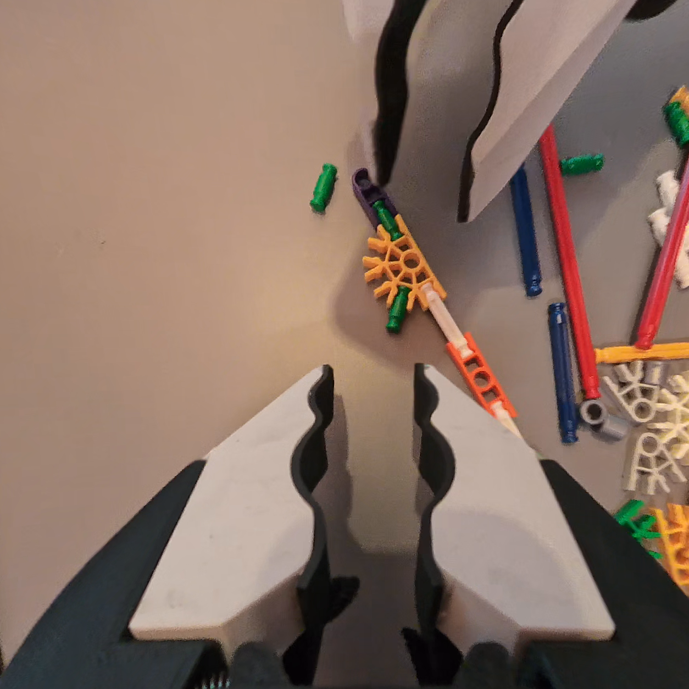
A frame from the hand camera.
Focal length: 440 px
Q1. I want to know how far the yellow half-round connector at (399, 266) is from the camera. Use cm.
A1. about 18.2 cm

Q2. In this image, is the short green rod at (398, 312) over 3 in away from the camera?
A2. yes

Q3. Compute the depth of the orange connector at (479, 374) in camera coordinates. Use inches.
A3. about 6.7 in

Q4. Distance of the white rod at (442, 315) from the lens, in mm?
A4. about 173 mm

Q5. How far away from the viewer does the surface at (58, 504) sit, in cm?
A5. about 16.7 cm

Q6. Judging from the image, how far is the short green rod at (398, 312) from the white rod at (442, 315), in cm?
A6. about 1.7 cm

